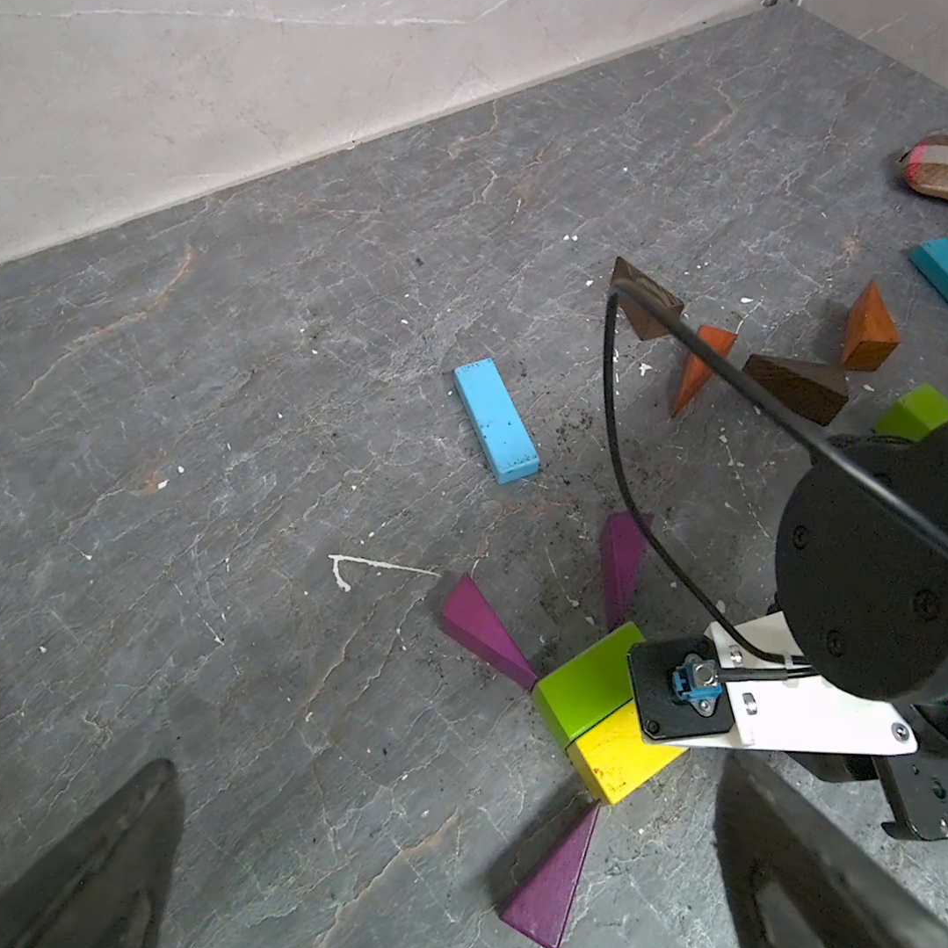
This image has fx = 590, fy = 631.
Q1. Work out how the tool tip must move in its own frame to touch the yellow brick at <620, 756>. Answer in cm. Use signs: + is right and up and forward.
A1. (+8.1, -15.0, +12.4)

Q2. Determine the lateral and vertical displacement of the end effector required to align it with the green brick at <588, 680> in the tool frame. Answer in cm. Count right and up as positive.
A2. (+6.9, -13.3)

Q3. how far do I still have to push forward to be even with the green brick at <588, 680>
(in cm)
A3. 15.2

